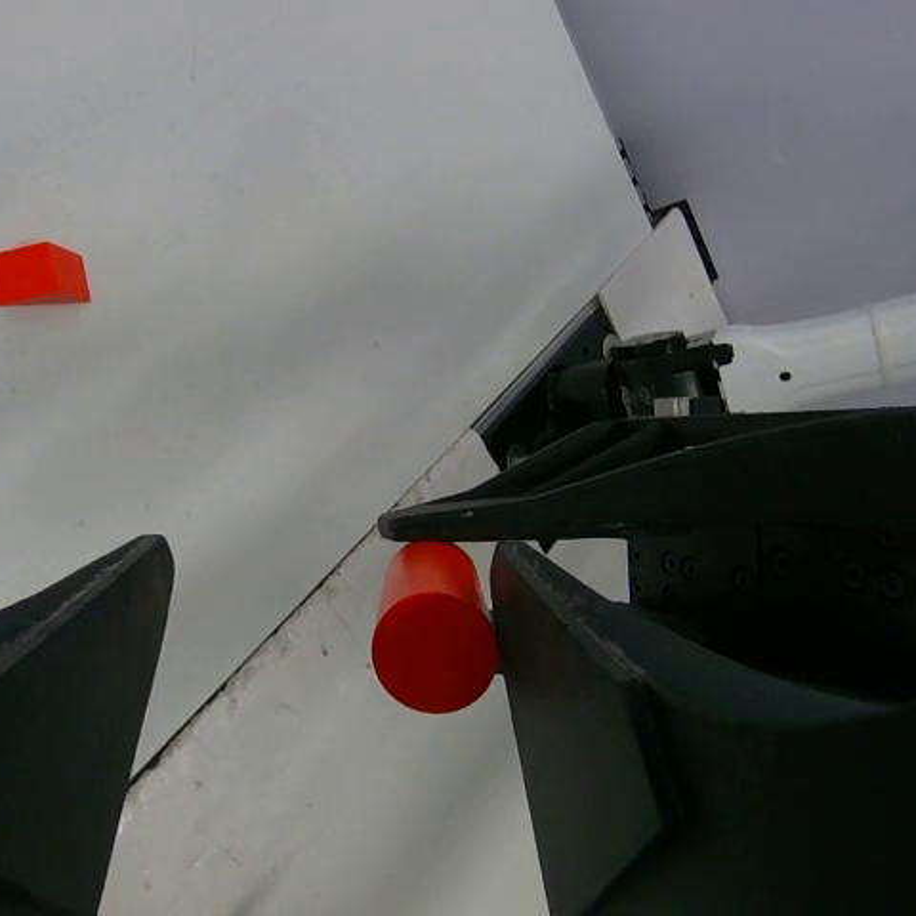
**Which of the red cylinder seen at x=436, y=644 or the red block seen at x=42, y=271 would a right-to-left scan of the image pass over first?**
The red cylinder

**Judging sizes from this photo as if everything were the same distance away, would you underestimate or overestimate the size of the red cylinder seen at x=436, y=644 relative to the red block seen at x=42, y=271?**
Overestimate

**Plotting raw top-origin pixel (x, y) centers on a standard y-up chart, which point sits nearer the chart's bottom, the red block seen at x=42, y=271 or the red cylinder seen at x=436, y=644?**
The red block

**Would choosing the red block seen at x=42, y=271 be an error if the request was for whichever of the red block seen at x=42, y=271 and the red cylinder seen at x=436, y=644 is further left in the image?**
No

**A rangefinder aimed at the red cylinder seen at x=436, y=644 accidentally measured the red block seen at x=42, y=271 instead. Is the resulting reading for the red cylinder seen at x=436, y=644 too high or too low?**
Too high

